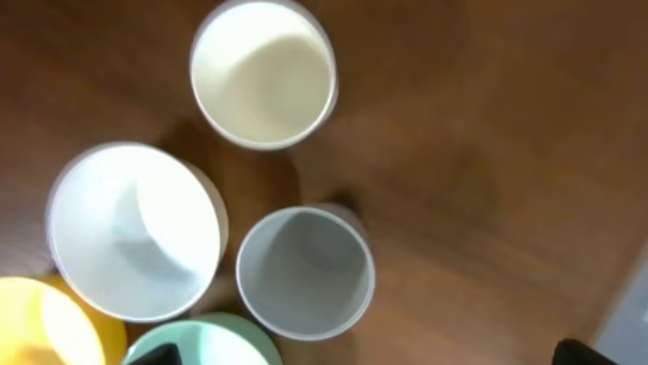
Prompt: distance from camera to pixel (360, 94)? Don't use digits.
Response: three hundred twenty-six millimetres

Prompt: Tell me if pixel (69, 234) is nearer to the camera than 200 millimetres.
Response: no

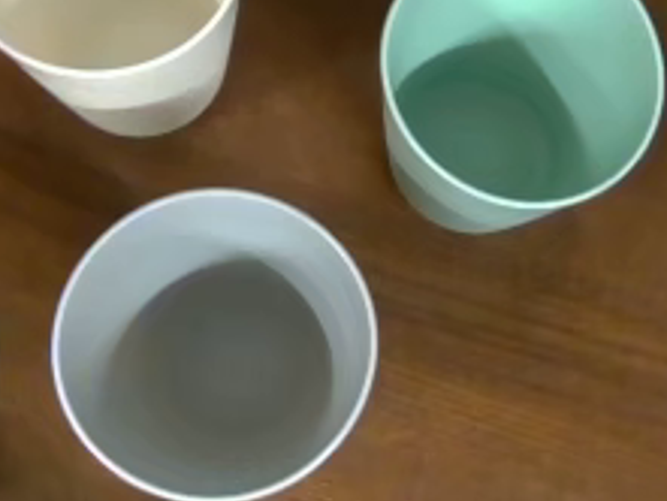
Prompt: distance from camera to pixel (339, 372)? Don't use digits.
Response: two hundred eighty-four millimetres

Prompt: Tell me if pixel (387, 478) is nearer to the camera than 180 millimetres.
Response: no

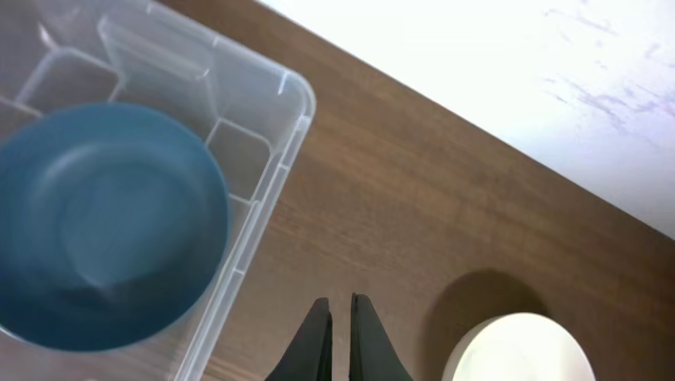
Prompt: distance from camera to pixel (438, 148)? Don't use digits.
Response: four hundred fifty-five millimetres

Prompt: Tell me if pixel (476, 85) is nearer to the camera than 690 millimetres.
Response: yes

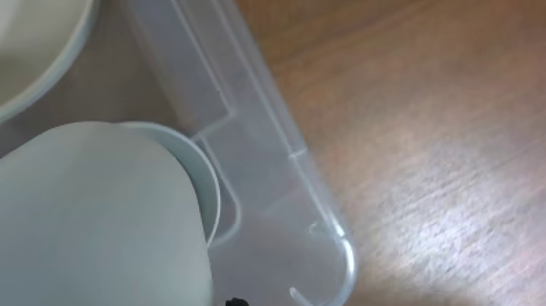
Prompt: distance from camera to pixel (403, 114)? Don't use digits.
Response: three hundred seventy-four millimetres

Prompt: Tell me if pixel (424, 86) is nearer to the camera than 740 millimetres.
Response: yes

